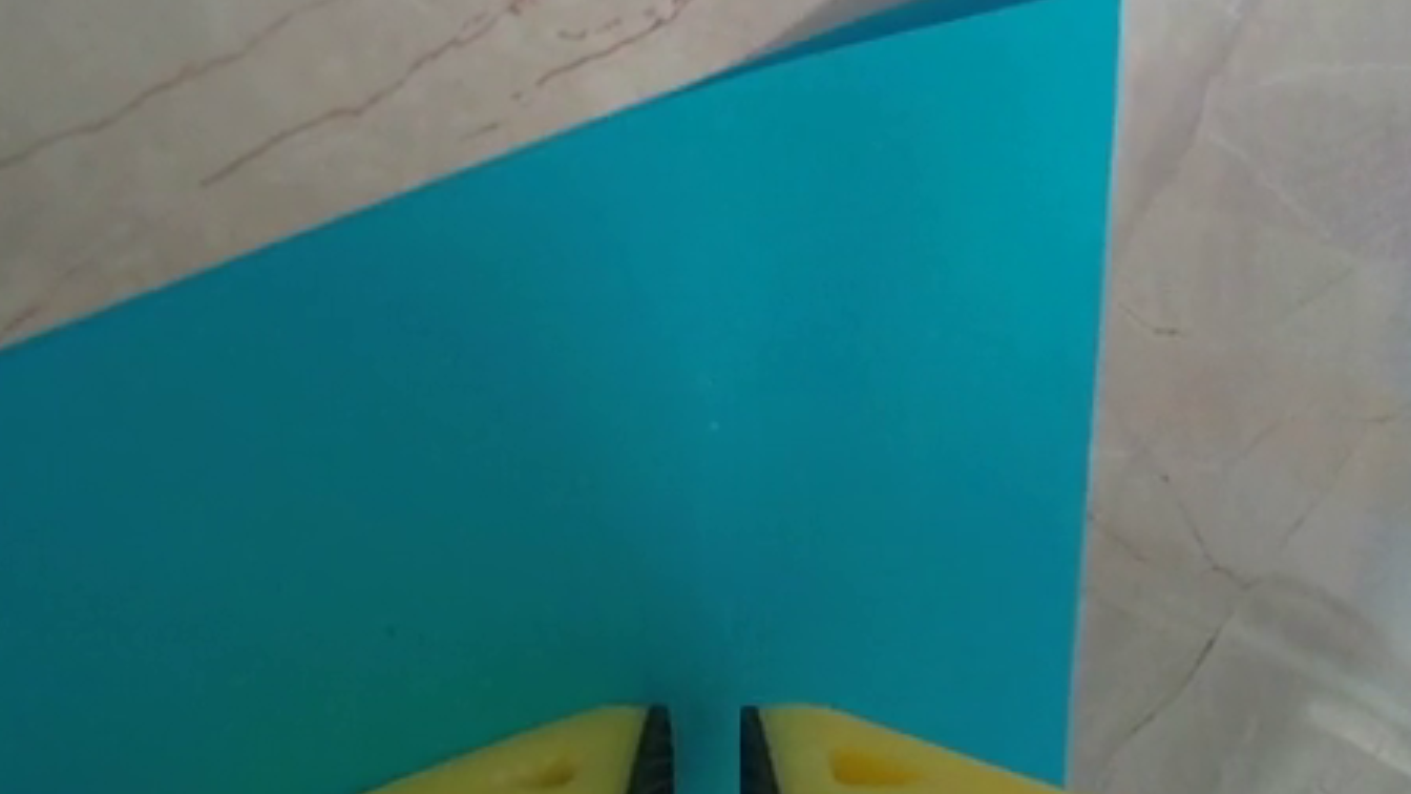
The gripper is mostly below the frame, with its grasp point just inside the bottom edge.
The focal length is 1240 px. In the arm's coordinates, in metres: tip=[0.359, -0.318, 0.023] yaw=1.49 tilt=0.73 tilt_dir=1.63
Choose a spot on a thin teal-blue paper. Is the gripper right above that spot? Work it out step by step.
Thin teal-blue paper: pixel (691, 404)
Spot straight below the gripper: (701, 765)
Gap right in the image ≈ -0.002 m
Gap up in the image ≈ 0.031 m
Image right, in the arm's axes = (cos(yaw), sin(yaw)) = (cos(1.49), sin(1.49)) = (0.081, 0.997)
Image up, in the arm's axes = (-sin(yaw), cos(yaw)) = (-0.997, 0.081)
Move = gap right · image right + gap up · image up = -0.002 · (0.081, 0.997) + 0.031 · (-0.997, 0.081) = (-0.031, 0.001) m
Goal = tip + move = (0.359, -0.318) + (-0.031, 0.001) = (0.328, -0.317) m
Length of the move = √((-0.031)² + 0.001²) = 0.031 m
Lined up (within 0.02 m)? 0.031 ≥ 0.02, so no
